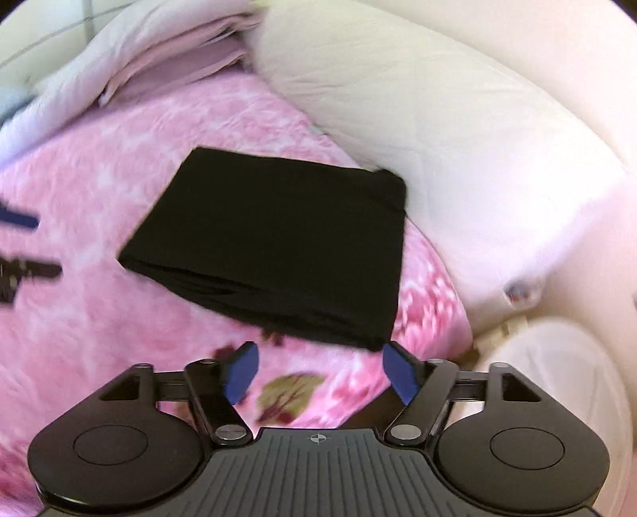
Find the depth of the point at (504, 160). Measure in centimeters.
I'd estimate 33 centimeters.
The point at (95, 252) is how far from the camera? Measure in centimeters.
The depth is 34 centimeters.
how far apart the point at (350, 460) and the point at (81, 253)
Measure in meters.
~0.47 meters
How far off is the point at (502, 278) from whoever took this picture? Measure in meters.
Around 0.42 meters.
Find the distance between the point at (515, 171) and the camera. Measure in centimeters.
It's roughly 32 centimeters from the lens.
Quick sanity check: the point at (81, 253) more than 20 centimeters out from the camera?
Yes.
